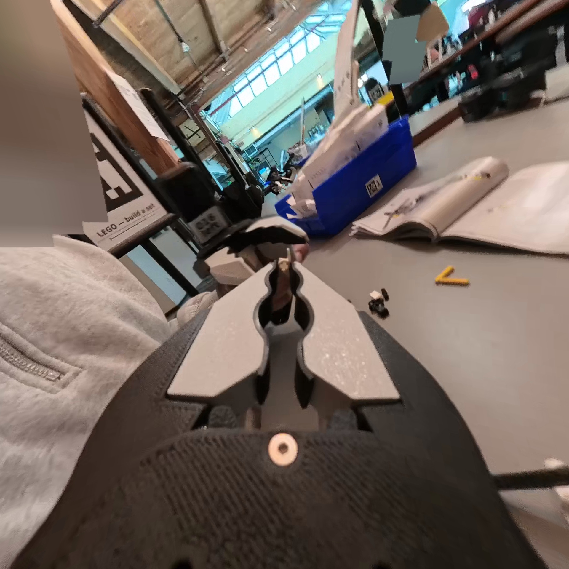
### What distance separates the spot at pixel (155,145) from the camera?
about 1597 millimeters

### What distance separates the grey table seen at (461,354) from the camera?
about 170 millimeters

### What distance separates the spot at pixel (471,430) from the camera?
about 135 millimeters

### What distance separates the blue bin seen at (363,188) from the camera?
about 493 millimeters

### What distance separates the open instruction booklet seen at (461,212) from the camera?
about 280 millimeters

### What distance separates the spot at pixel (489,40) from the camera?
about 1653 millimeters

